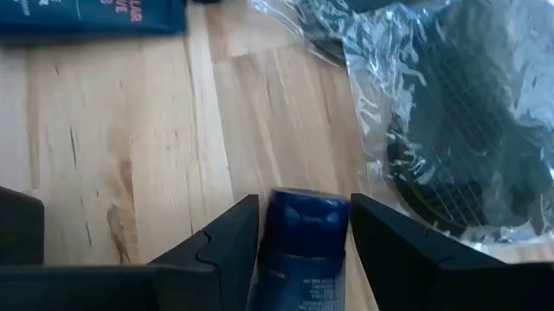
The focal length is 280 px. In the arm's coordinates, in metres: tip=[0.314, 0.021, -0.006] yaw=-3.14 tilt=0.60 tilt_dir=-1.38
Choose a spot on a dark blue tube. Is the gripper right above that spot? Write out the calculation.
Dark blue tube: at (303, 242)
Going straight down, the gripper lands at: (310, 202)
Error right in the image ≈ -0.001 m
Error up in the image ≈ -0.013 m
Image right, in the arm's axes = (cos(yaw), sin(yaw)) = (cos(-3.14), sin(-3.14)) = (-1.000, -0.002)
Image up, in the arm's axes = (-sin(yaw), cos(yaw)) = (0.002, -1.000)
Move = error right * image right + error up * image up = -0.001 * (-1.000, -0.002) + (-0.013) * (0.002, -1.000) = (0.001, 0.013) m
Goal = tip + move = (0.314, 0.021) + (0.001, 0.013) = (0.315, 0.034) m
Length of the move = sqrt(0.001^2 + 0.013^2) = 0.013 m
Lined up (within 0.02 m)? 0.013 < 0.02, so yes
